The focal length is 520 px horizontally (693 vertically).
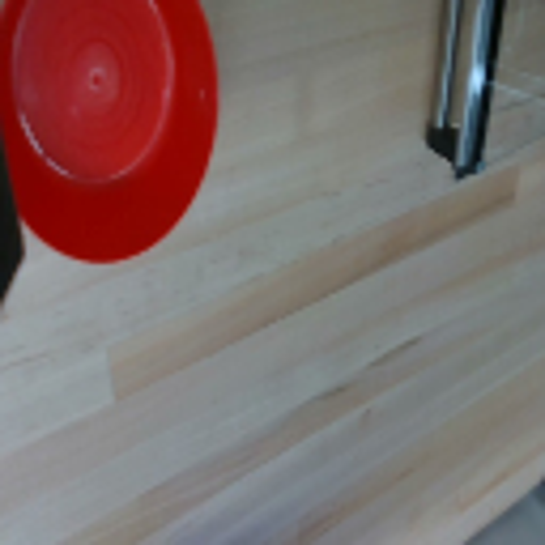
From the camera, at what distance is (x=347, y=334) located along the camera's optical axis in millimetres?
471

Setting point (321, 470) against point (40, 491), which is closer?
point (40, 491)

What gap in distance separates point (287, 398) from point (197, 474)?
9.0 cm

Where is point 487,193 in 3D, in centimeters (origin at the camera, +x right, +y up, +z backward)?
(20.1, 5.4, -49.8)

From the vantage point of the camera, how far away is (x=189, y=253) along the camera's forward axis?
36.9cm

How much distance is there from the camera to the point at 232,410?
43.5cm

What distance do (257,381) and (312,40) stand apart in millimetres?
206

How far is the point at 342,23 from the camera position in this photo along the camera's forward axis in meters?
0.366

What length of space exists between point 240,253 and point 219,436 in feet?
0.407

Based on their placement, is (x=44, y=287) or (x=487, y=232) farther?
(x=487, y=232)

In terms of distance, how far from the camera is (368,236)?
444 mm

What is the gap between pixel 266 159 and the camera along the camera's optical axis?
1.224 feet

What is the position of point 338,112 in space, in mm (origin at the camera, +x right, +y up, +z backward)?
(48, 87, -388)

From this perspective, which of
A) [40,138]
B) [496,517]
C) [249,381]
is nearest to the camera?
[40,138]

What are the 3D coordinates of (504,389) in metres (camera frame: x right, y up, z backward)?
(0.278, -0.107, -0.638)

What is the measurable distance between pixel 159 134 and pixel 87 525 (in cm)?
22.9

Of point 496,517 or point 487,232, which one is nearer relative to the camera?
point 487,232

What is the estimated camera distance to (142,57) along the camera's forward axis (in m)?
0.315

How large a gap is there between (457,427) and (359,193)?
303 mm

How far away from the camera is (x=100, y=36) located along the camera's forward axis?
0.993ft

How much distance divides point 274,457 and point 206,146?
254 millimetres

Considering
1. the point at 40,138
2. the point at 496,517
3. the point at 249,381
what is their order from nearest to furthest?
the point at 40,138 → the point at 249,381 → the point at 496,517

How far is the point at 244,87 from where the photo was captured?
348mm
